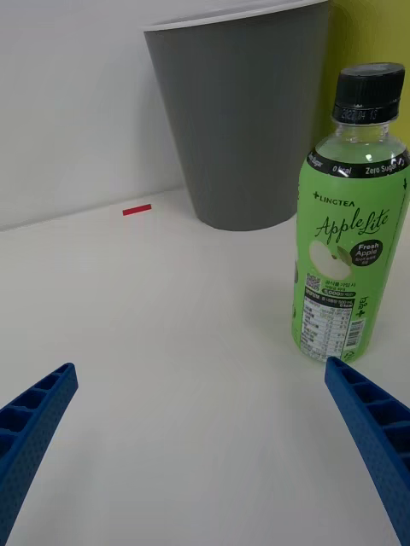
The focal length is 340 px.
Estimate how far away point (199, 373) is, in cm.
27.9
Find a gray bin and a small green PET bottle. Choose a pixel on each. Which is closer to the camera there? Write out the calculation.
Gray bin: at (244, 114), depth: about 33.4 cm
Small green PET bottle: at (348, 223), depth: about 18.4 cm
Comparison: 18.4 < 33.4
Answer: small green PET bottle
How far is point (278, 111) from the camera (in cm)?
33.7
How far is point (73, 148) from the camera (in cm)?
49.0
